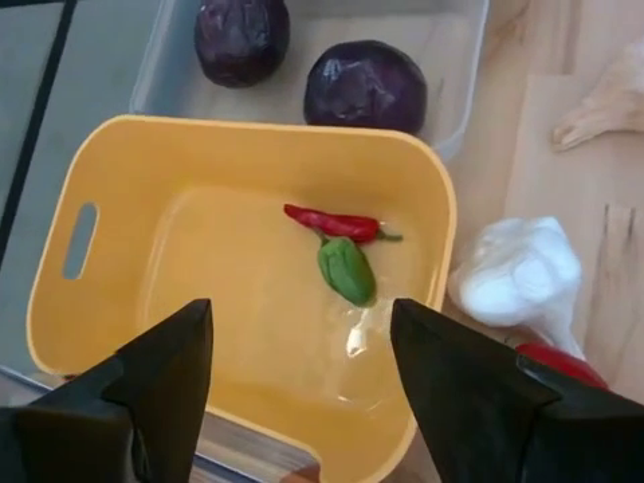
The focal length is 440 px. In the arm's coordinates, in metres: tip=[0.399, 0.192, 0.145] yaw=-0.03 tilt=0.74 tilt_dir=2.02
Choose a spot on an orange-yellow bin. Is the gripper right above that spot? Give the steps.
Orange-yellow bin: at (187, 181)
Going straight down, the gripper lands at: (383, 350)
Error right in the picture ~ -0.115 m
Error up in the picture ~ 0.112 m
Picture right, in the arm's axes = (cos(yaw), sin(yaw)) = (cos(-0.03), sin(-0.03)) = (1.000, -0.030)
Picture up, in the arm's axes = (-sin(yaw), cos(yaw)) = (0.030, 1.000)
Move = error right * picture right + error up * picture up = -0.115 * (1.000, -0.030) + 0.112 * (0.030, 1.000) = (-0.112, 0.115) m
New position = tip + move = (0.399, 0.192) + (-0.112, 0.115) = (0.287, 0.307) m
Length of the move = sqrt((-0.112)**2 + 0.115**2) = 0.161 m
Lined up (within 0.02 m)? 0.161 >= 0.02, so no
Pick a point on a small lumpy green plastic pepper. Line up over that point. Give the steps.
Small lumpy green plastic pepper: at (345, 269)
Going straight down, the gripper lands at: (383, 350)
Error right in the picture ~ -0.014 m
Error up in the picture ~ 0.043 m
Picture right, in the arm's axes = (cos(yaw), sin(yaw)) = (cos(-0.03), sin(-0.03)) = (1.000, -0.030)
Picture up, in the arm's axes = (-sin(yaw), cos(yaw)) = (0.030, 1.000)
Move = error right * picture right + error up * picture up = -0.014 * (1.000, -0.030) + 0.043 * (0.030, 1.000) = (-0.013, 0.043) m
New position = tip + move = (0.399, 0.192) + (-0.013, 0.043) = (0.386, 0.235) m
Length of the move = sqrt((-0.013)**2 + 0.043**2) = 0.045 m
Lined up before moving (within 0.02 m)? 0.045 >= 0.02, so no
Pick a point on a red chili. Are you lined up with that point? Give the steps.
Red chili: at (336, 226)
Going straight down, the gripper lands at: (383, 350)
Error right in the picture ~ -0.019 m
Error up in the picture ~ 0.069 m
Picture right, in the arm's axes = (cos(yaw), sin(yaw)) = (cos(-0.03), sin(-0.03)) = (1.000, -0.030)
Picture up, in the arm's axes = (-sin(yaw), cos(yaw)) = (0.030, 1.000)
Move = error right * picture right + error up * picture up = -0.019 * (1.000, -0.030) + 0.069 * (0.030, 1.000) = (-0.017, 0.070) m
New position = tip + move = (0.399, 0.192) + (-0.017, 0.070) = (0.382, 0.262) m
Length of the move = sqrt((-0.017)**2 + 0.070**2) = 0.072 m
Lined up (within 0.02 m)? 0.072 >= 0.02, so no
